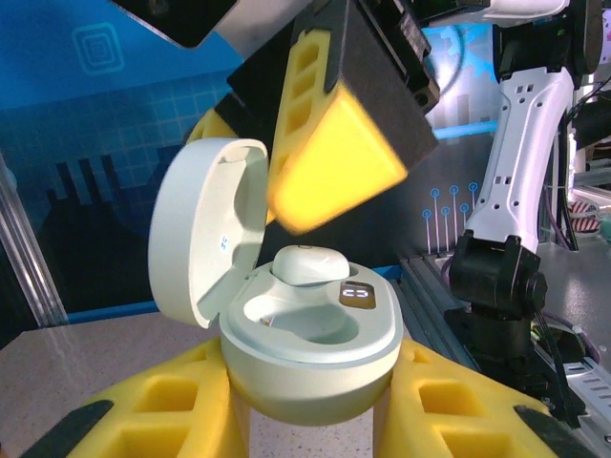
How far away from the viewer does the hollow socket located at [301, 320] sit in mm? Roughly is fine. Return JSON.
Answer:
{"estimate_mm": 82}
How far does the charging case located at [310, 359] lie from the point of view of this shot in mm? Roughly is fine. Return JSON.
Answer:
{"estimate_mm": 64}
Tell me how far into the scene the point at [568, 45] sits, measured from the camera. (in mm) Roughly is fine. Return JSON.
Answer:
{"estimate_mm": 369}
Find the distance between the point at [276, 323] and the camera. (in mm) Roughly is fine. Return JSON.
Answer:
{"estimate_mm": 81}
What depth does the camera see the point at [469, 289] at in mm? Roughly is fine. Return JSON.
Answer:
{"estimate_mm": 393}
Find the depth of the point at [50, 93]. (in mm) Roughly is fine. Return JSON.
Answer:
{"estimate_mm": 646}
Please determine how far apart the charging case located at [310, 359] and the hollow socket located at [301, 320] are. (in mm) Roughly is fine. Return JSON.
Answer:
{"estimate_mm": 18}
Given 500 mm, is the point at [514, 276] nearer the camera than that? Return JSON.
Answer:
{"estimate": true}
